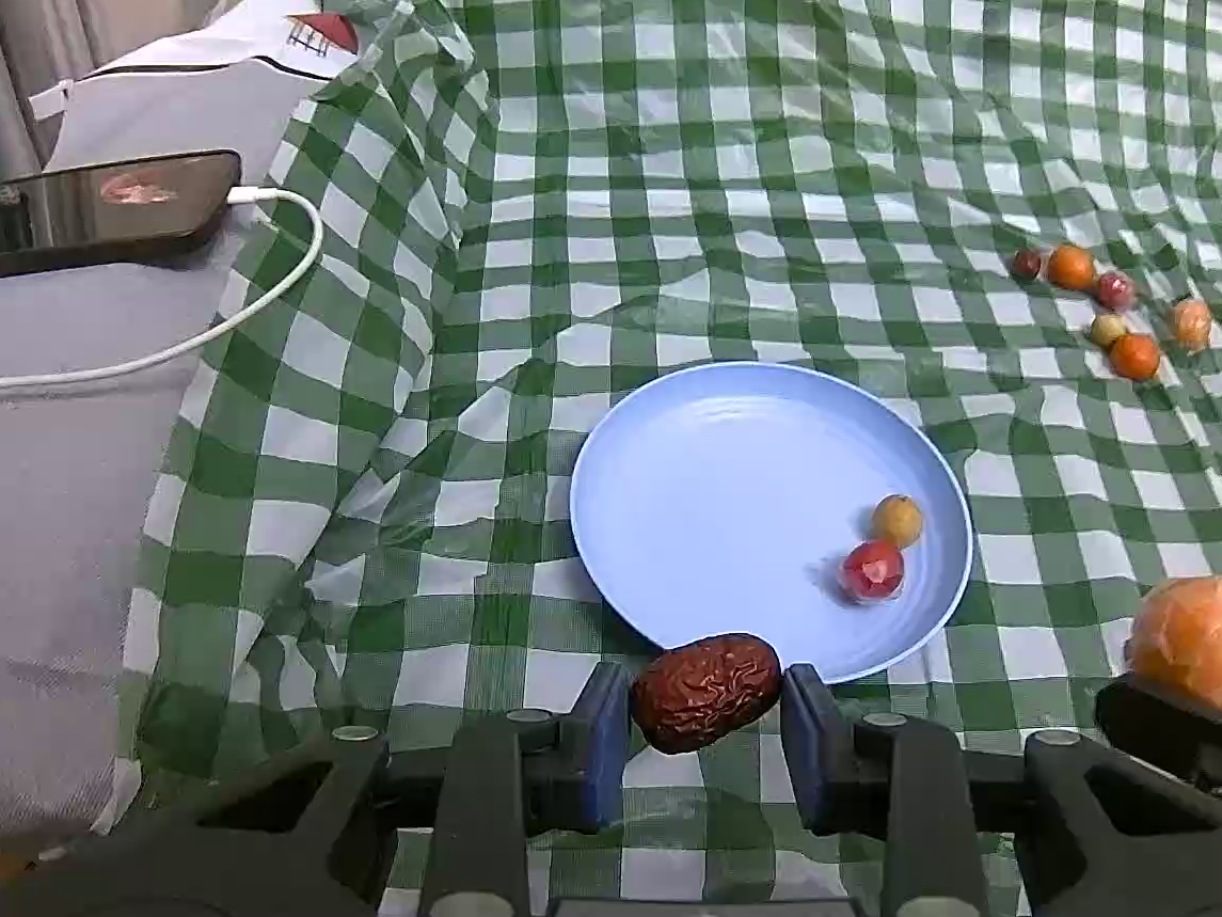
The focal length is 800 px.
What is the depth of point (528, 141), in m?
0.608
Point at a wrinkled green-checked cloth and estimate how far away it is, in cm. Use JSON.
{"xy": [840, 96], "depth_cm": 61.1}
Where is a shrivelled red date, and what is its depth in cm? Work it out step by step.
Pixel: (707, 691)
Edges: (684, 645), (729, 734)
Size in pixels = √((729 - 684)² + (734 - 645)²) = 100 px
Actual size ≈ 1.8 cm
Depth = focal length · actual size / size in pixels = 800 · 1.8 / 100 = 14.4 cm
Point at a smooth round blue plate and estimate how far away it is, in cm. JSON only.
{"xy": [734, 503], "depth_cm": 40.8}
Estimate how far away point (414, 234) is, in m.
0.455
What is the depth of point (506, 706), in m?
0.321
